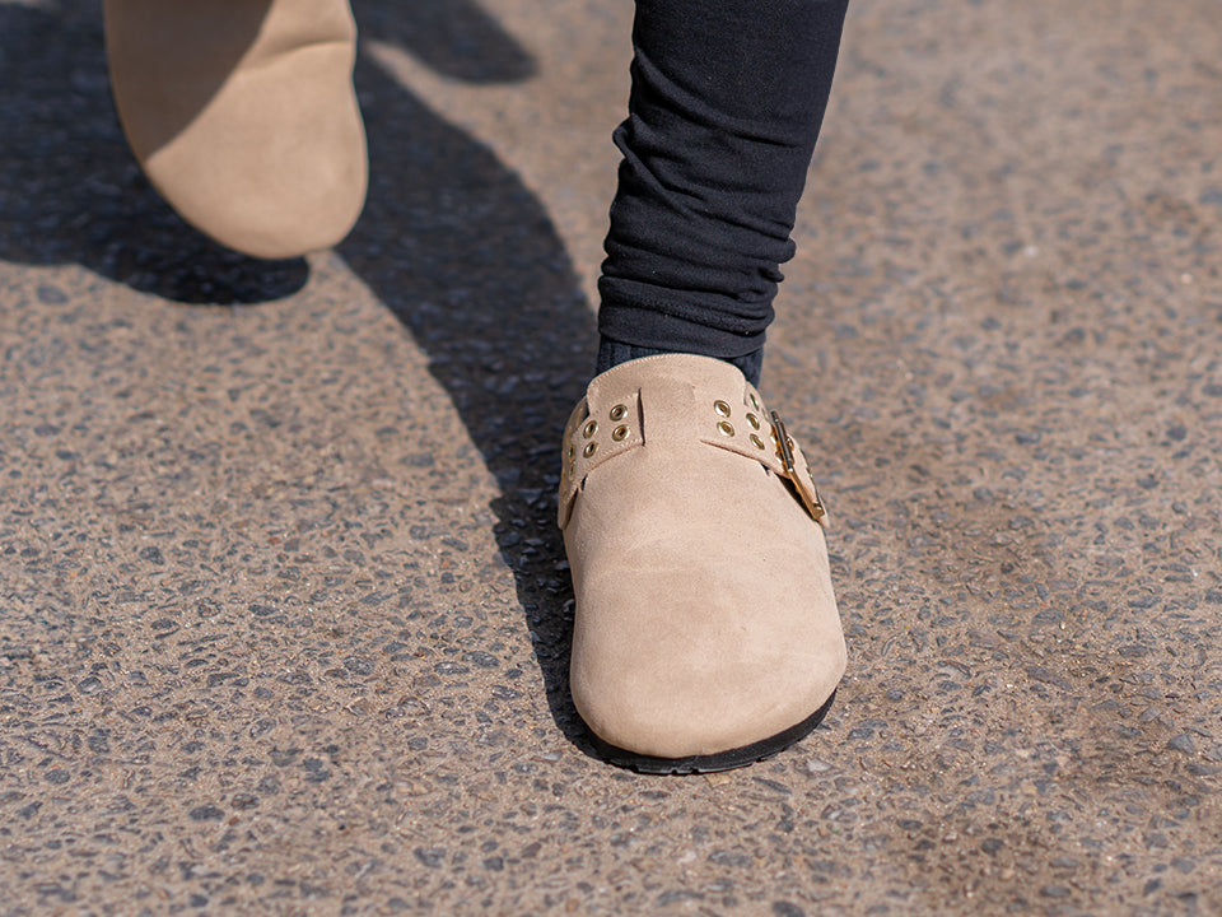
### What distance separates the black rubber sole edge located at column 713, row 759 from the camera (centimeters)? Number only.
84.3

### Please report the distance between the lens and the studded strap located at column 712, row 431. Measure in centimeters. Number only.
89.9

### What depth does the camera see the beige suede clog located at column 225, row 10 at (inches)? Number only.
40.5

